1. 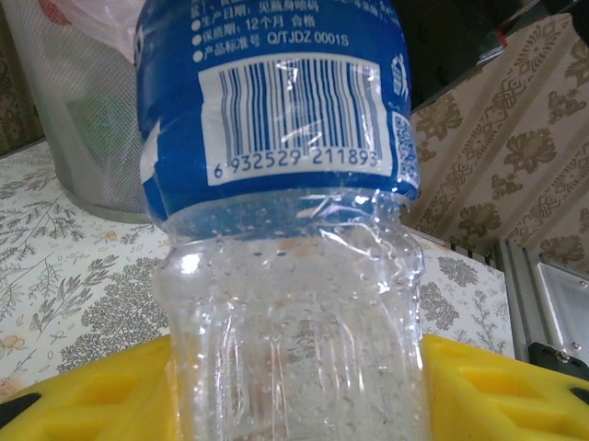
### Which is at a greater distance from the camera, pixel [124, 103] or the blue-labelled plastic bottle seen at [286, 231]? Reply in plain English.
The more distant is pixel [124, 103].

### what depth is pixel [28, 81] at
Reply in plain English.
I'd say 35.3 centimeters.

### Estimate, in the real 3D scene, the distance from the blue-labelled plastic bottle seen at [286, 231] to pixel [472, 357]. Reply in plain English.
Best guess: 4.8 centimeters.

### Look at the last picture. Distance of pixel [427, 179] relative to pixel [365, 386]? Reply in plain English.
Looks like 57.5 centimeters.

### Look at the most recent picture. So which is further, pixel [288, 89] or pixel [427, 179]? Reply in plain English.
Pixel [427, 179] lies farther out.

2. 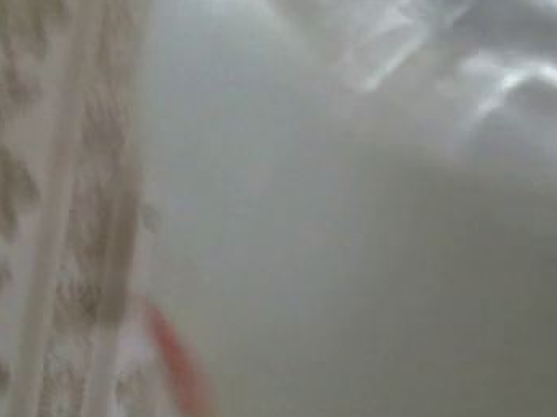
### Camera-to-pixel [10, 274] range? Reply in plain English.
It's about 47.2 centimeters away.

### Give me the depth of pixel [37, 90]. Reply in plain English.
Roughly 47.8 centimeters from the viewpoint.

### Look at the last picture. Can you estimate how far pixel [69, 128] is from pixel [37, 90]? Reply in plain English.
My estimate is 3.5 centimeters.

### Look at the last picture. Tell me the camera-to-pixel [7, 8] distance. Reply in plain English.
47.5 centimeters or so.

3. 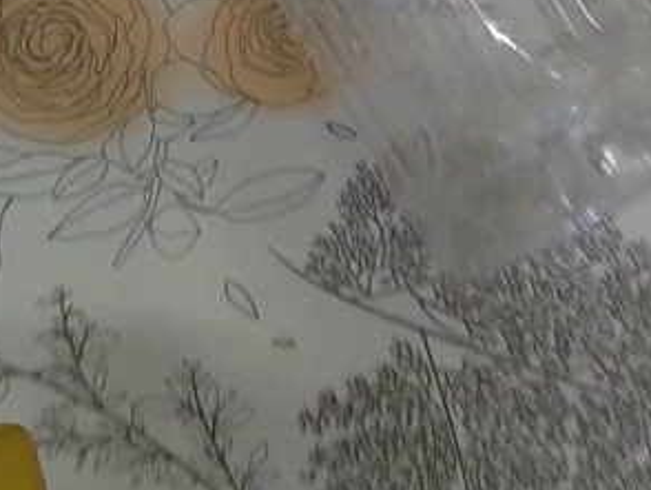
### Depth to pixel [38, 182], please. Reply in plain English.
16.6 centimeters.

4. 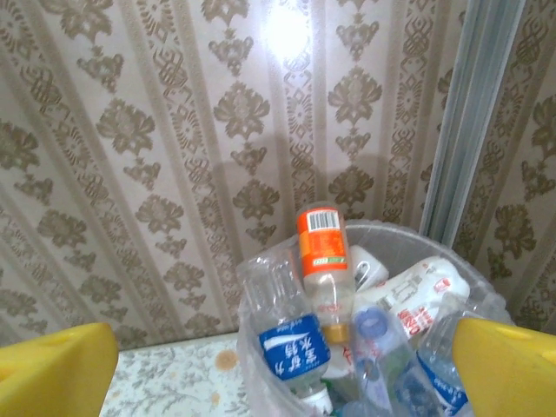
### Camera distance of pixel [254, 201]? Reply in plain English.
The camera is 49.8 centimeters from pixel [254, 201].

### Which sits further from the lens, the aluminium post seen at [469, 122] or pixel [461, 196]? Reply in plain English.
Pixel [461, 196] is more distant.

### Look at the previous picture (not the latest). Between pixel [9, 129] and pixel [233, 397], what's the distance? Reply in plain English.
Close to 6.4 centimeters.

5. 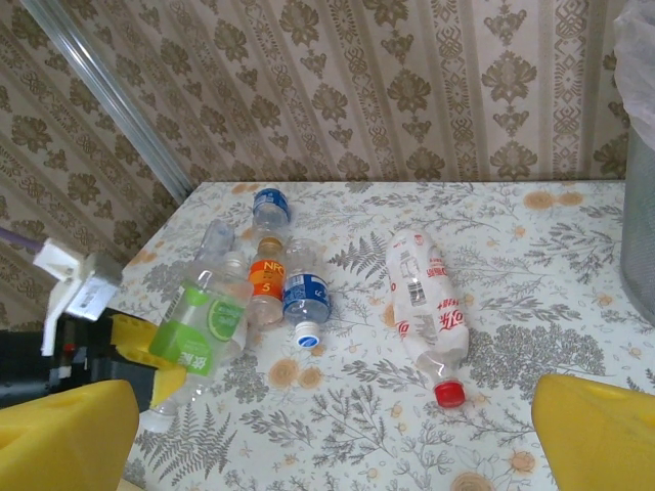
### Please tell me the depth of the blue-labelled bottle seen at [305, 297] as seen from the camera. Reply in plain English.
The camera is 52.8 centimeters from the blue-labelled bottle seen at [305, 297].

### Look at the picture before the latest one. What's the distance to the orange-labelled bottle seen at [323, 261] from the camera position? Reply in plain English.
That's 37.1 centimeters.

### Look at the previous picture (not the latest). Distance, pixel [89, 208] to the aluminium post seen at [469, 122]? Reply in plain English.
Somewhere around 51.8 centimeters.

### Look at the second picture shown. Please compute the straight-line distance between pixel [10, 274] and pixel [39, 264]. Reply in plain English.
That's roughly 2.0 centimeters.

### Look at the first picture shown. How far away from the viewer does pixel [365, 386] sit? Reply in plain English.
Estimated at 6.9 centimeters.

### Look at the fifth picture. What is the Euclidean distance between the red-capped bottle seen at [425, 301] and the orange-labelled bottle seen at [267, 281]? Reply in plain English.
About 22.3 centimeters, straight-line.

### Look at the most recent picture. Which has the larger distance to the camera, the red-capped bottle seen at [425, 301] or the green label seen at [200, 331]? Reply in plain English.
I think the red-capped bottle.

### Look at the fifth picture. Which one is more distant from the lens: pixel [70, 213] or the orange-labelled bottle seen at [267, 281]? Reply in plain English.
Looks like pixel [70, 213].

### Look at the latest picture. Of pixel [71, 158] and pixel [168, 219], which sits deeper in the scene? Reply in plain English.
My answer is pixel [168, 219].

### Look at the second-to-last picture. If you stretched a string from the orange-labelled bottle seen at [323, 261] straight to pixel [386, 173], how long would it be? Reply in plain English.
approx 20.0 centimeters

